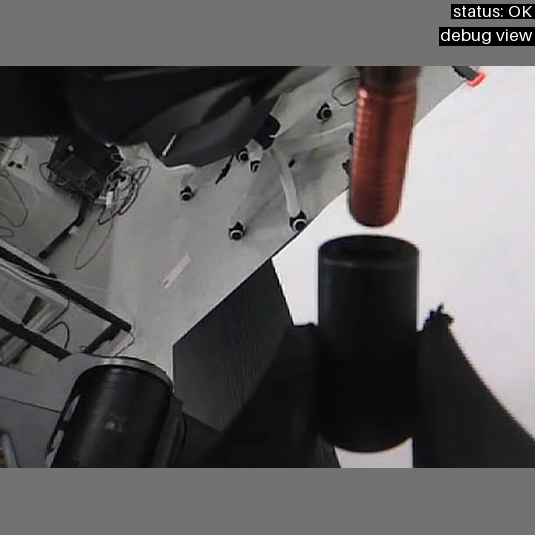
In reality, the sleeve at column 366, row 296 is 17 millimeters wide.
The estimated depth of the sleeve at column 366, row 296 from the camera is 105 millimeters.
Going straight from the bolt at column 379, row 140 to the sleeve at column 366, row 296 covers 28 millimeters.
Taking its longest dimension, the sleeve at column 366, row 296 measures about 36 millimeters.
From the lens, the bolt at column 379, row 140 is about 113 millimeters away.
